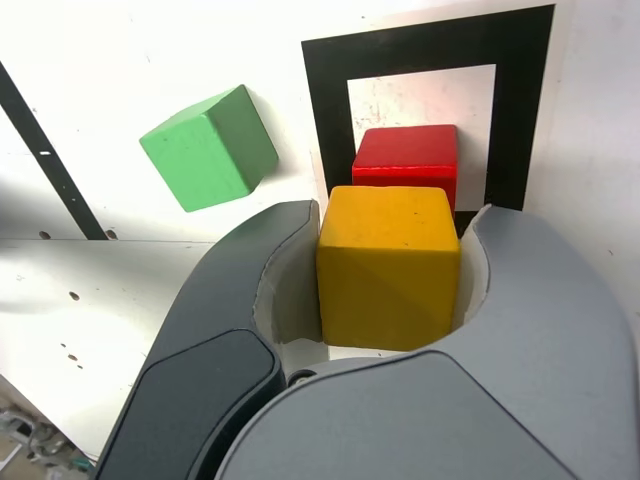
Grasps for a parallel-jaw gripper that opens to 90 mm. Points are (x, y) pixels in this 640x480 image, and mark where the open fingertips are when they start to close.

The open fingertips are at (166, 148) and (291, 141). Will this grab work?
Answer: Yes

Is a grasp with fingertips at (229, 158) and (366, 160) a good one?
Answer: No

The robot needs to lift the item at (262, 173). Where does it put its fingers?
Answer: [[159, 93], [290, 176]]

